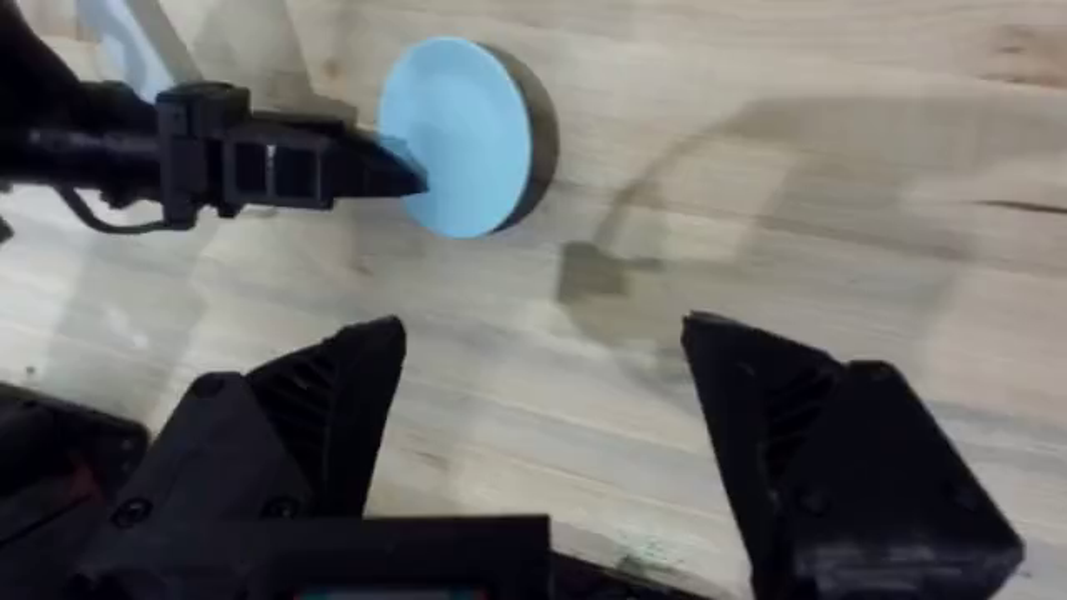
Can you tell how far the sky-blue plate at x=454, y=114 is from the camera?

36.3cm

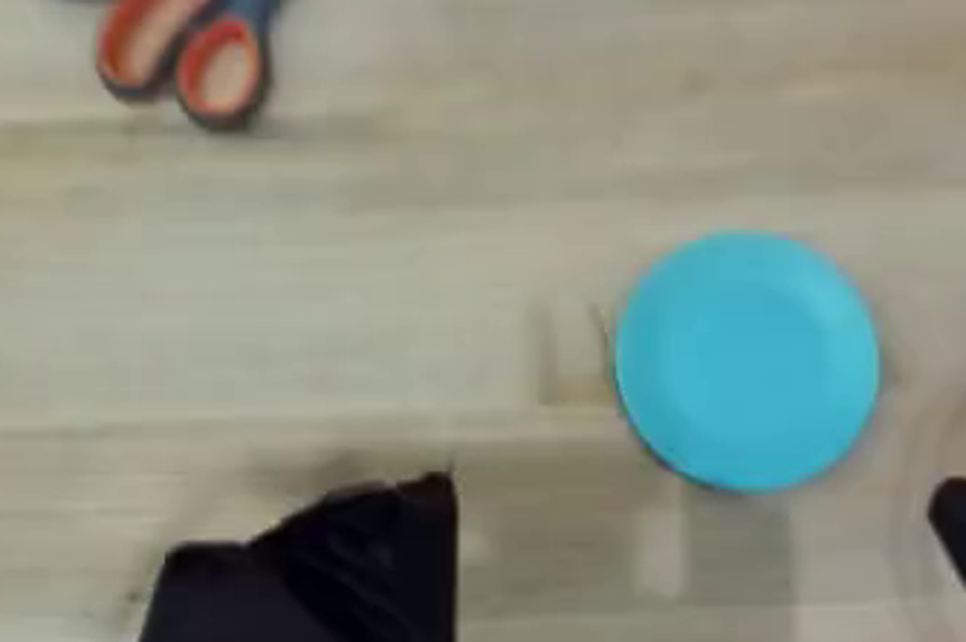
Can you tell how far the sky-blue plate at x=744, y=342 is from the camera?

46.1cm

